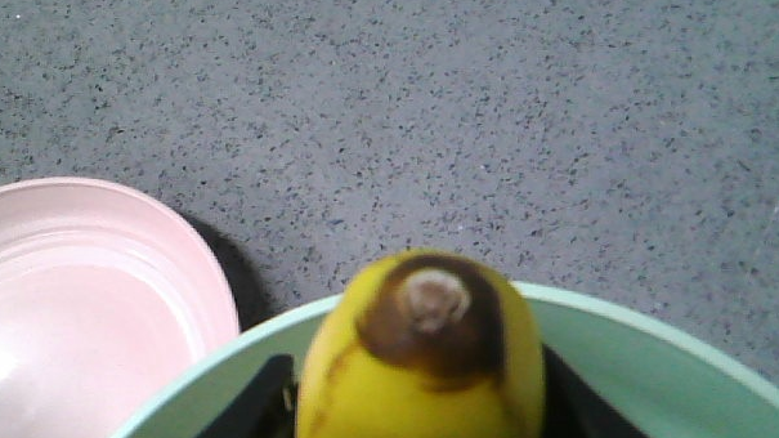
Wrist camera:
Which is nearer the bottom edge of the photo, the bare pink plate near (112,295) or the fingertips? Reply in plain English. The fingertips are closer to the bottom edge than the bare pink plate near (112,295).
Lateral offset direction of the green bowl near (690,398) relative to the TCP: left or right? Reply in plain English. Easy: right.
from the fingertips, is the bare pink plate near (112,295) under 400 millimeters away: yep
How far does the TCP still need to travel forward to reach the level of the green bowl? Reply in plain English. The green bowl is 26 millimeters ahead.
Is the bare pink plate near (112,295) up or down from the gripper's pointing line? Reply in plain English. In the tool frame, the vertical direction toward the bare pink plate near (112,295) is down.
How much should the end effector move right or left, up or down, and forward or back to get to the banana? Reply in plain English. It's 0 millimeters right, 24 millimeters up and 33 millimeters back.
